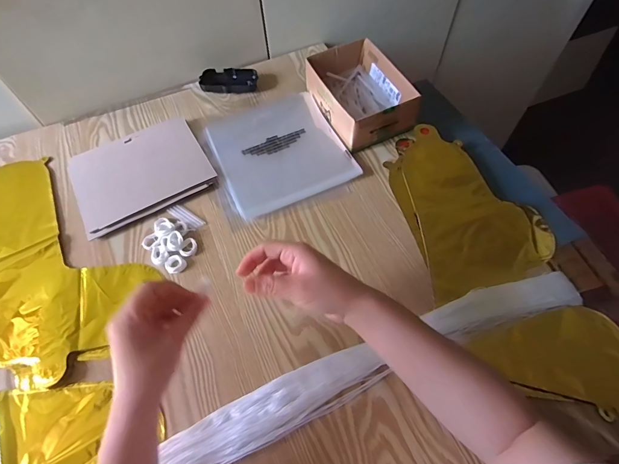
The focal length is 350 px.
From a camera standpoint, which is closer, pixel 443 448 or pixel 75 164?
pixel 443 448

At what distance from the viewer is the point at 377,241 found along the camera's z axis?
0.525 m

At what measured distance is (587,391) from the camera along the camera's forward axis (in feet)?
1.383

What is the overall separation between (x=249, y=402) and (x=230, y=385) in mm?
34

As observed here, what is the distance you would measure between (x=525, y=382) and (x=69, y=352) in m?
0.568

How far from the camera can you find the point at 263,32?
0.713 meters

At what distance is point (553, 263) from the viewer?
937mm

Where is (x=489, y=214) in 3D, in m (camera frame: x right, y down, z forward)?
(0.269, -0.027, 0.541)

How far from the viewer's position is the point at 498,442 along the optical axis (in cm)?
33.0

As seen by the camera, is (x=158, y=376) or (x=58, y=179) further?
(x=58, y=179)

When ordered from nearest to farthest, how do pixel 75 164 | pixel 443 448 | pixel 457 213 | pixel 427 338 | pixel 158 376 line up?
pixel 158 376
pixel 427 338
pixel 443 448
pixel 457 213
pixel 75 164

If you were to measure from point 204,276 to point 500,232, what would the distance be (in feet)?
1.423

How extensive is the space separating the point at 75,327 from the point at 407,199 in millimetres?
508

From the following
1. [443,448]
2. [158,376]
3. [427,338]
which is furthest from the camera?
[443,448]

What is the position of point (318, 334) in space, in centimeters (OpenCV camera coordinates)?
(1.1, 13.3, 45.9)

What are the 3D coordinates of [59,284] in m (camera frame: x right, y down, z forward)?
(-0.359, 0.075, 0.498)

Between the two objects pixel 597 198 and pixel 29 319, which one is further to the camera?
pixel 597 198

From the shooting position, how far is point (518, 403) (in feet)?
1.112

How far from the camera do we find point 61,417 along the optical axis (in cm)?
41.1

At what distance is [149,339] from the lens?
0.984 feet

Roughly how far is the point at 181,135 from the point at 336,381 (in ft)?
1.561

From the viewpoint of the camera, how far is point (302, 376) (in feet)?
1.385

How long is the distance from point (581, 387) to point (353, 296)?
318 millimetres
